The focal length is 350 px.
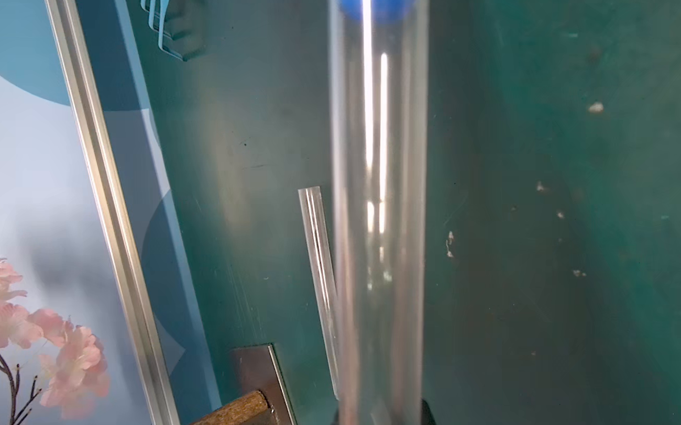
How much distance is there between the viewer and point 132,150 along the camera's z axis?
1.756 ft

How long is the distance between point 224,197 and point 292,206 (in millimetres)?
137

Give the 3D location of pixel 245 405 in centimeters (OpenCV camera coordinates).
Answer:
(-9.5, 18.6, 37.6)

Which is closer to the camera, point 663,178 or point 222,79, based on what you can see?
point 663,178

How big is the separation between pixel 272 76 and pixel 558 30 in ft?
0.65

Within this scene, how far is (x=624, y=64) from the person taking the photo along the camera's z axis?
100 millimetres

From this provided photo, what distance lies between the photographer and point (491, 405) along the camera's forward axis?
164mm

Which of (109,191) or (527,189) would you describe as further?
(109,191)

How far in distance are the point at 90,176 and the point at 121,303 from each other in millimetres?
167

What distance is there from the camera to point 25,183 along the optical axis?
0.48m

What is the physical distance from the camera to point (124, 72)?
1.725 ft

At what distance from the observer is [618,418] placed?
119 mm

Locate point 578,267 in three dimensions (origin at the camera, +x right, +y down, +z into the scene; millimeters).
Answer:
(88, 19, 121)

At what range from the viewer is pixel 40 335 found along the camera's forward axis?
374 millimetres

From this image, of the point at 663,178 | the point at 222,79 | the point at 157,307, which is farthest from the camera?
the point at 157,307

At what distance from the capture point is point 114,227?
1.617ft

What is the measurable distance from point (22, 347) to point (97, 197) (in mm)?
181

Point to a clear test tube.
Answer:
[380, 195]
